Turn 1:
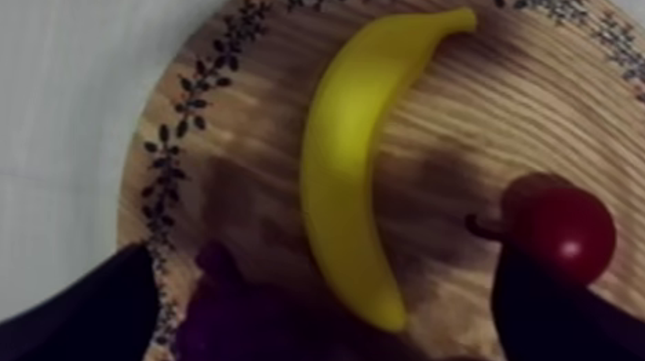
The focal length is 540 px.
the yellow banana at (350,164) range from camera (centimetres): 21.9
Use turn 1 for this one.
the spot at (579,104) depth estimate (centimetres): 23.1
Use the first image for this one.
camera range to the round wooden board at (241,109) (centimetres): 25.7
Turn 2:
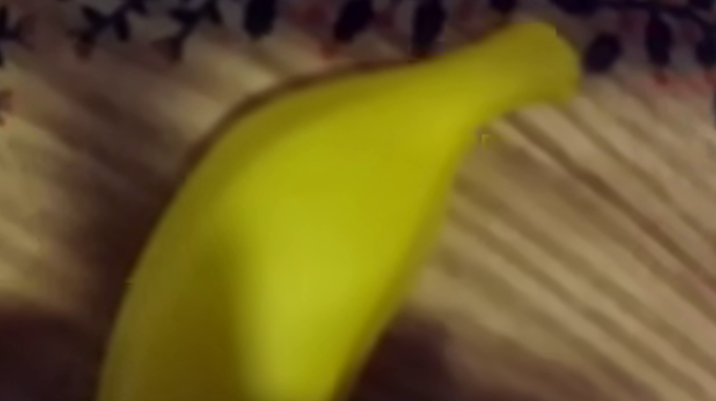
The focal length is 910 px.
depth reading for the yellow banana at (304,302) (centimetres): 11.7
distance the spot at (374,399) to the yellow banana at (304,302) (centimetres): 3.0
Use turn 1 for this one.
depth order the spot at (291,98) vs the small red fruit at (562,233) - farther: spot at (291,98)
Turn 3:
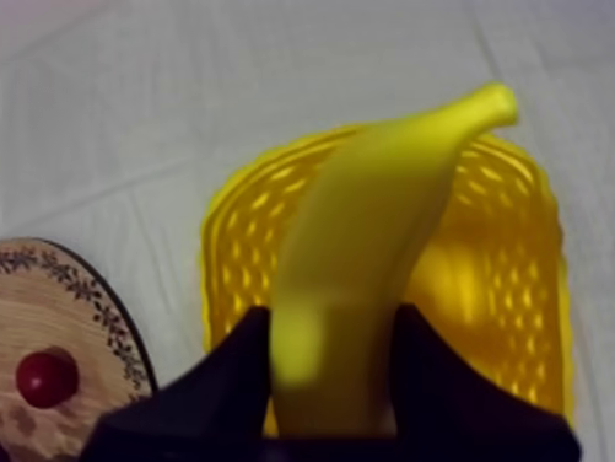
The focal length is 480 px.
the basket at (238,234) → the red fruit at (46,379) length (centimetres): 21.1
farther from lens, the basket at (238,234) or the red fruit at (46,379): red fruit
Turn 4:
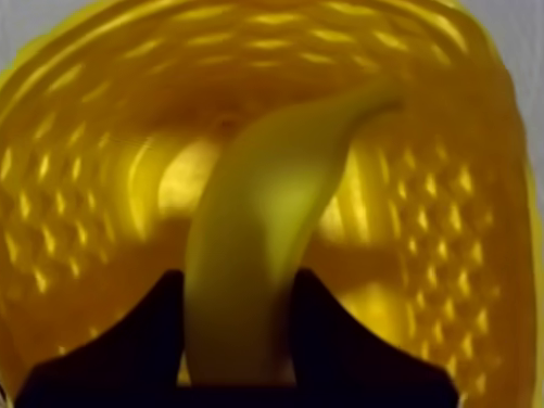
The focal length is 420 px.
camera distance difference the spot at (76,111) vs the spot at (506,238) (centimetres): 2.3
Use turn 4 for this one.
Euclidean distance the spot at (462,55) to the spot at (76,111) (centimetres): 14.7
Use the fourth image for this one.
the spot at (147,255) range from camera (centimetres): 21.3
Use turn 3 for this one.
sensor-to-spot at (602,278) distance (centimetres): 30.0
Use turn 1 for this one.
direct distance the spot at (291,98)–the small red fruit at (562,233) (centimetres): 13.8
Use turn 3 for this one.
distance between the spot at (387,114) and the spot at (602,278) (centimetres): 20.4
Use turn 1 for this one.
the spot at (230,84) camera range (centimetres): 25.5
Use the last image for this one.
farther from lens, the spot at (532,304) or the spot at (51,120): spot at (51,120)
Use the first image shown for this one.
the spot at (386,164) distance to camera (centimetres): 25.1
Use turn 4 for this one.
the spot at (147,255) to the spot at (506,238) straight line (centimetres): 16.9
